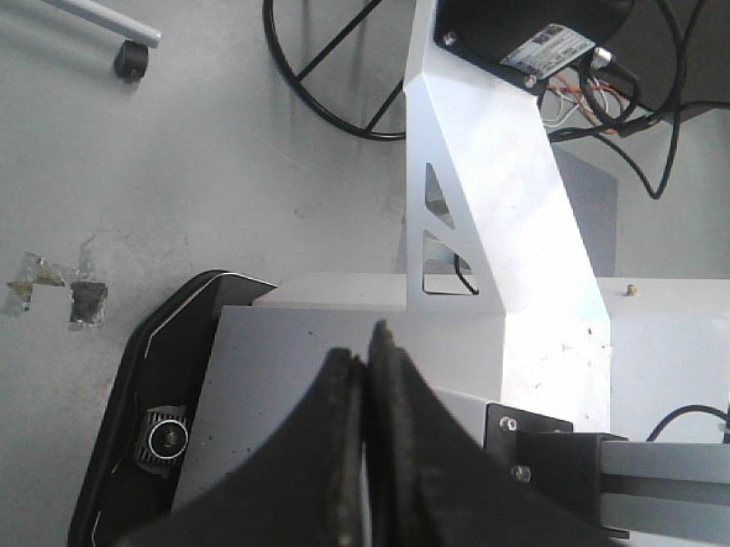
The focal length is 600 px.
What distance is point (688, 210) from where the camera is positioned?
200.7 cm

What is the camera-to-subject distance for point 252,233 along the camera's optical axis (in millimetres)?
1177

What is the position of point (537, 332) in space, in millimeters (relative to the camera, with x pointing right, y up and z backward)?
(150, -51, -528)

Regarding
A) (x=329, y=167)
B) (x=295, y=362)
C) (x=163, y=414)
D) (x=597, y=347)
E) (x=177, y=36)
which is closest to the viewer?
(x=597, y=347)

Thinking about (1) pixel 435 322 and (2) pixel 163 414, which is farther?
(2) pixel 163 414

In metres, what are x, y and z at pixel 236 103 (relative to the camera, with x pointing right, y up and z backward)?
(-0.260, 0.345, -1.221)

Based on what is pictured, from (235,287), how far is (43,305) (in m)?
0.29

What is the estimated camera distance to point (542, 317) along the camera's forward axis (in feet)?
1.74

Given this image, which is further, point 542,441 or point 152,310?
point 152,310

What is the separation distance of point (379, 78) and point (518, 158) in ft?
3.41

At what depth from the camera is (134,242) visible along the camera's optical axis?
105.7cm

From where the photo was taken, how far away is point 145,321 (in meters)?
1.02

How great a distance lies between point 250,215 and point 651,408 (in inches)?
32.97

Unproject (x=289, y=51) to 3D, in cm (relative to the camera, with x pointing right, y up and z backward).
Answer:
(-16.5, 48.7, -131.9)

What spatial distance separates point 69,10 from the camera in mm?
1018

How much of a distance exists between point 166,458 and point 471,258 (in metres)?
0.55

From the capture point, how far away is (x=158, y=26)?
3.834 feet

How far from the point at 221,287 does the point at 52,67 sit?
0.49m

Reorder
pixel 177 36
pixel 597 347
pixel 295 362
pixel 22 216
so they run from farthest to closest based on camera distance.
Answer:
pixel 177 36, pixel 22 216, pixel 295 362, pixel 597 347

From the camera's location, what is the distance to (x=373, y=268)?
131.0 cm

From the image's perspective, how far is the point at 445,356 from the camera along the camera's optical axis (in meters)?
0.56

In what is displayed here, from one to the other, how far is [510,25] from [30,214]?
0.87m
